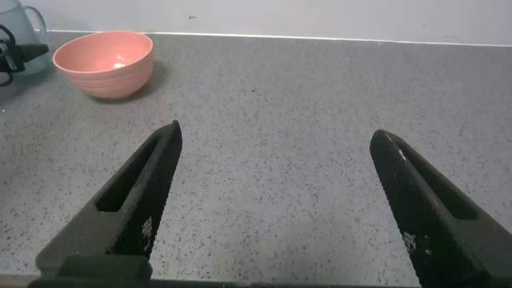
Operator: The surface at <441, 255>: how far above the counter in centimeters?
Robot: 18.5 centimetres
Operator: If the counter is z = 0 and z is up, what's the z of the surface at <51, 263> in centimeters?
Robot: 19.8 centimetres
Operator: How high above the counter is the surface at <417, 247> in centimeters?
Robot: 17.6 centimetres
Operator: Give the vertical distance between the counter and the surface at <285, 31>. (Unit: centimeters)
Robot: 1.6 centimetres
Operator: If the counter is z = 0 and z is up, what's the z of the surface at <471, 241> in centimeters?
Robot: 19.5 centimetres
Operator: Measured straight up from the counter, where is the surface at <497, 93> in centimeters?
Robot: 0.0 centimetres
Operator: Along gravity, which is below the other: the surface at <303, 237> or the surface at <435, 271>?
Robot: the surface at <303, 237>
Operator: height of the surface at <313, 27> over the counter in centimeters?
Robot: 2.7 centimetres
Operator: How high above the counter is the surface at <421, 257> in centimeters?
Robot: 17.5 centimetres
